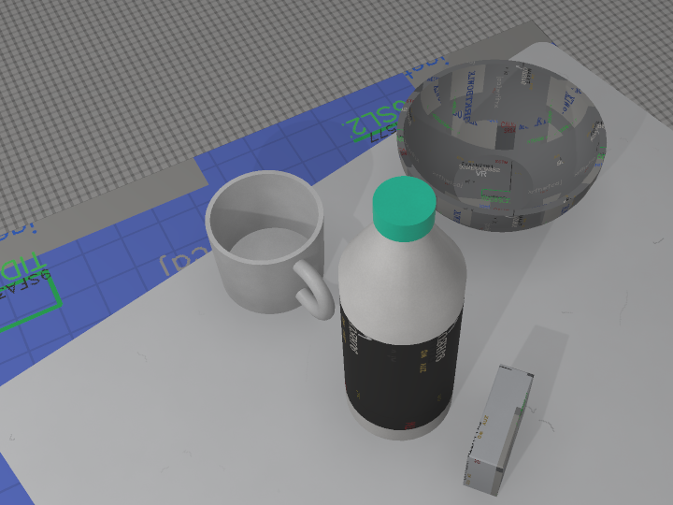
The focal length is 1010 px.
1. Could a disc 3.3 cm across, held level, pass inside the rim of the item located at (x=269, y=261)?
yes
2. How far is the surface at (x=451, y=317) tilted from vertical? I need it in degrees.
0°
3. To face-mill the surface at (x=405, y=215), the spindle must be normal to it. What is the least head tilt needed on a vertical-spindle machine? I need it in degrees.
0°
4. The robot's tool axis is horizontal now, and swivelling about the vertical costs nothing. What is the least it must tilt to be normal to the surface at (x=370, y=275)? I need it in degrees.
28°
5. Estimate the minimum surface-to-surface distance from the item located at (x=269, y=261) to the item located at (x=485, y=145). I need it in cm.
6.3 cm
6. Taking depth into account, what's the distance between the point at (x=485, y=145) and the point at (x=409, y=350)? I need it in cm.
26.1 cm
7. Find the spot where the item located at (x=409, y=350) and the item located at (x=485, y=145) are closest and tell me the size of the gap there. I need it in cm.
7.5 cm
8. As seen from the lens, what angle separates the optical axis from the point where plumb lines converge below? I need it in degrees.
35°
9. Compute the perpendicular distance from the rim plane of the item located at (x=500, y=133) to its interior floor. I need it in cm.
5.5 cm
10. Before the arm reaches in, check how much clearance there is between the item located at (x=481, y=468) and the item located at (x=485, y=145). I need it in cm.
9.8 cm
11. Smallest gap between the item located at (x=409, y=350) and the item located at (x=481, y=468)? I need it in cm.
2.3 cm
